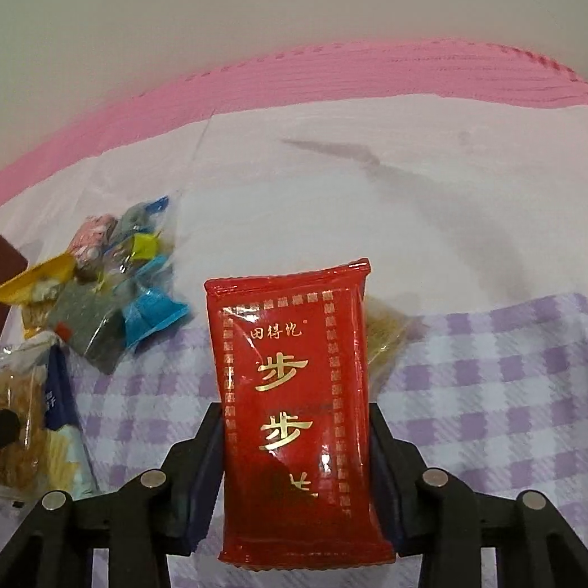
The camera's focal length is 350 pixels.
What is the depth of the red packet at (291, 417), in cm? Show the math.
Physical size ≈ 4.5 cm
Edges: (225, 423), (368, 411)
Size in the image = √((368 - 225)² + (423 - 411)²) = 144 px
Distance from the camera = focal length · physical size / size in the image = 350 · 4.5 / 144 = 10.9 cm
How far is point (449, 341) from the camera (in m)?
0.154
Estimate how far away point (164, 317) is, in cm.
18.3
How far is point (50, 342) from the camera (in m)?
0.189
